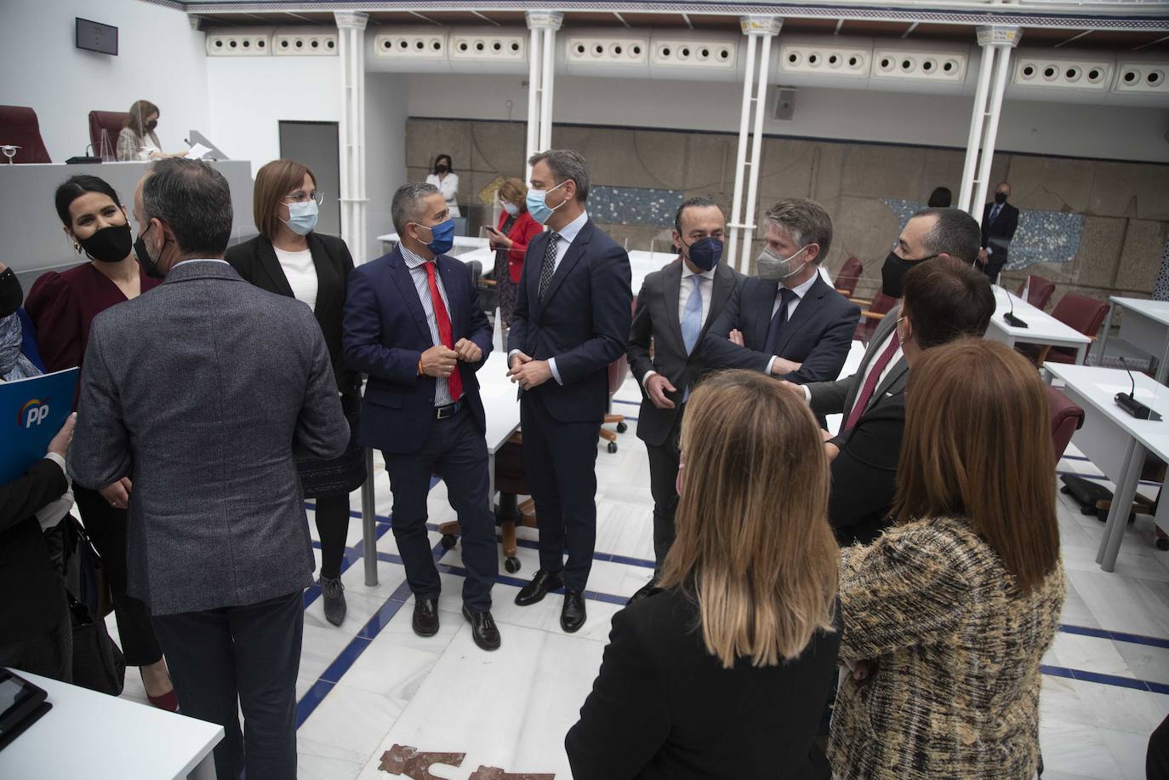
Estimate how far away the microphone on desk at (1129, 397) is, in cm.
415.2
